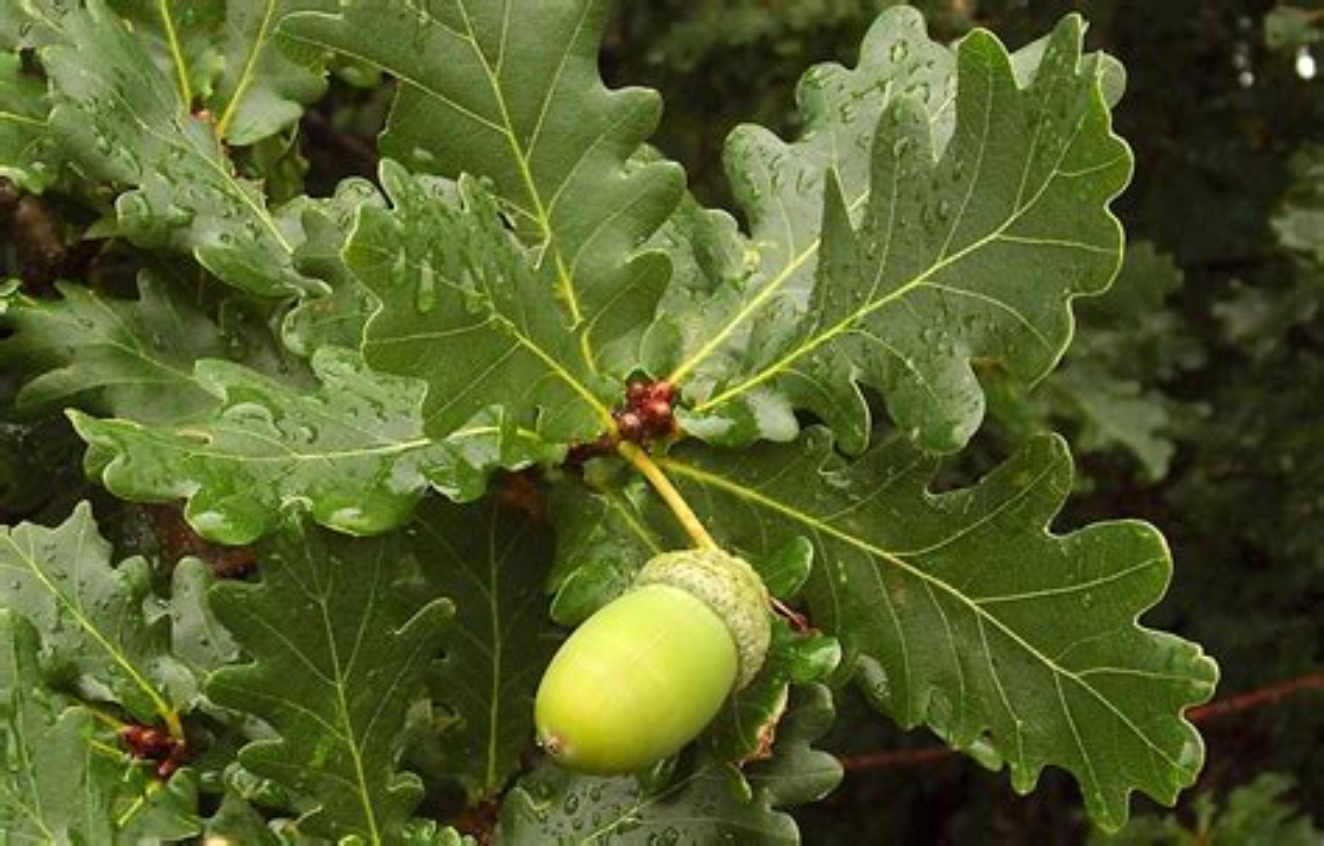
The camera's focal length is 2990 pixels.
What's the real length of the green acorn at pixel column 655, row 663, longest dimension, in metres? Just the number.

0.028

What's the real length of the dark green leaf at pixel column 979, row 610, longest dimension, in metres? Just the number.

0.065

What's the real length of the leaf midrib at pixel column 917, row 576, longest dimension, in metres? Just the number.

0.068

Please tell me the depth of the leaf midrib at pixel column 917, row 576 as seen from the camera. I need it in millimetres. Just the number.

335

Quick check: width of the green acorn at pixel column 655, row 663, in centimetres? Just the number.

1.6

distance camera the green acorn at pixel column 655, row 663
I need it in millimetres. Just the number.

301

